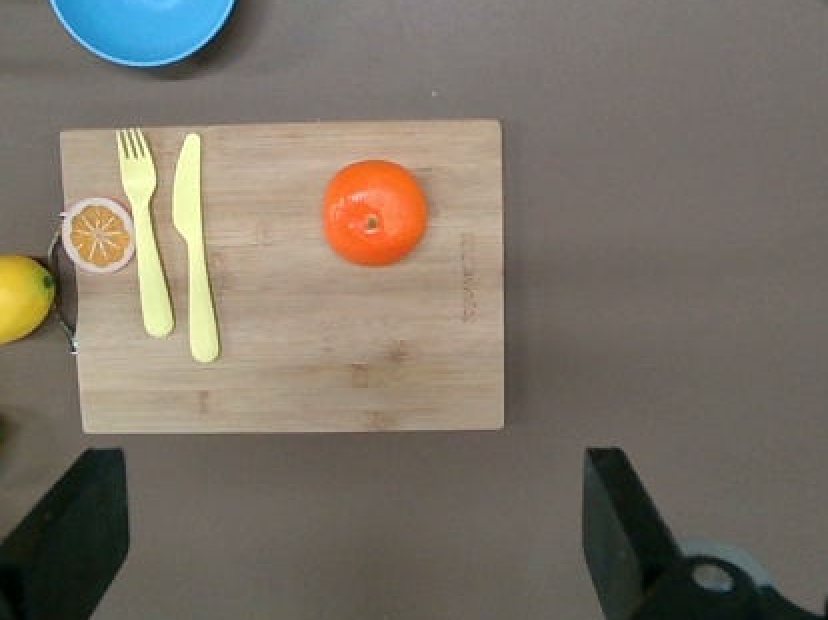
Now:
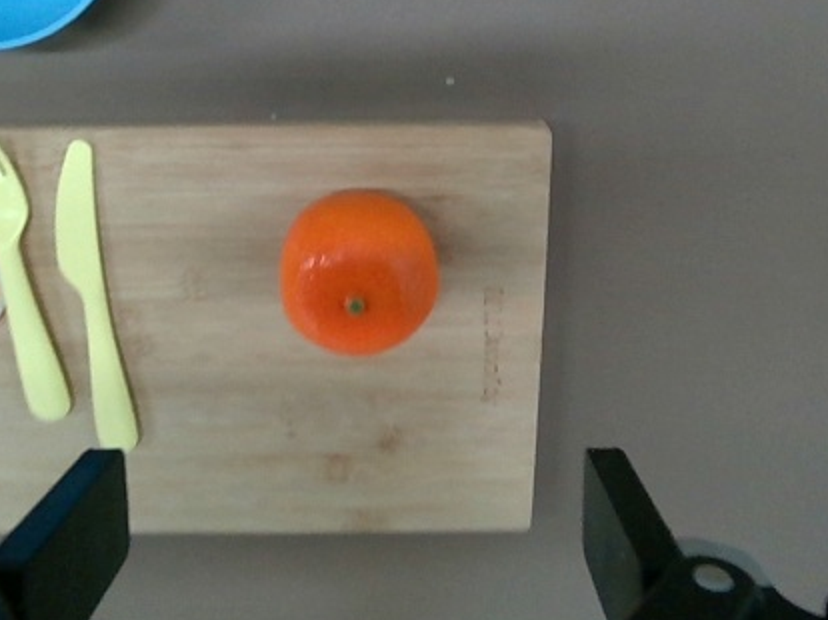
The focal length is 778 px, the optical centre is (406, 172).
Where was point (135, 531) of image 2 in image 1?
[211, 431]
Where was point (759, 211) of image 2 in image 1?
[649, 180]
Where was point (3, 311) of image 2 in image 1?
[133, 253]
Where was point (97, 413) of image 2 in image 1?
[191, 332]
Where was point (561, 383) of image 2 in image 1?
[520, 312]
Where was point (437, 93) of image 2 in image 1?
[425, 101]
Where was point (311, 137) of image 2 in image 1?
[343, 129]
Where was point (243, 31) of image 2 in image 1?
[300, 63]
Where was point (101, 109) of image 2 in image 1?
[207, 116]
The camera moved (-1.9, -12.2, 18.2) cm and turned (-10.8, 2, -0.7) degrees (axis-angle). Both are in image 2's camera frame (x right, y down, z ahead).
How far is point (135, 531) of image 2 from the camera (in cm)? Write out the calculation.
Same point in image 1: (211, 431)
Lens distortion: small
Without the rotation = (211, 431) rotated by (10.8, -2, 0.7) degrees = (189, 275)
Shift in y = 275 - 531 = -256 px
Pixels from centre = 275 - 172 = 103 px
Depth = (focal length × move down - pixels from centre × move ahead) / shift = (778 × (-12.2) - 103 × 18.2) / (-256) = (-9491.6 - 1874.6) / (-256) = -11366.2 / (-256) = 44.4 cm
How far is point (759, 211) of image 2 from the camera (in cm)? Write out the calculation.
Same point in image 1: (649, 180)
Lens distortion: small
Without the rotation = (649, 180) rotated by (10.8, -2, 0.7) degrees = (624, 35)
Shift in y = 35 - 211 = -176 px
Pixels from centre = 35 - 172 = -137 px
Depth = (focal length × move down - pixels from centre × move ahead) / shift = (778 × (-12.2) - (-137) × 18.2) / (-176) = (-9491.6 - (-2493.4)) / (-176) = -6998.2 / (-176) = 39.8 cm
